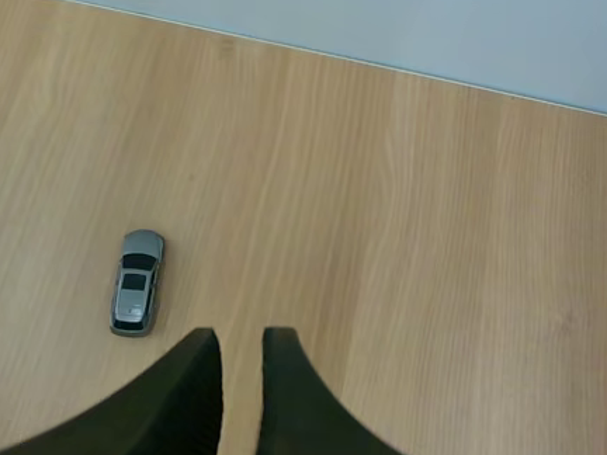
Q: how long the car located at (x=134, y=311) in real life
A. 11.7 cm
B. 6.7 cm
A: B
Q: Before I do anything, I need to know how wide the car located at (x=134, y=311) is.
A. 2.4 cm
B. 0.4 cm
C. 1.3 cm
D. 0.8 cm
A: A
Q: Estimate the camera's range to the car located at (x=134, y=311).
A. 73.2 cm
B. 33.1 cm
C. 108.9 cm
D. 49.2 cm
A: B
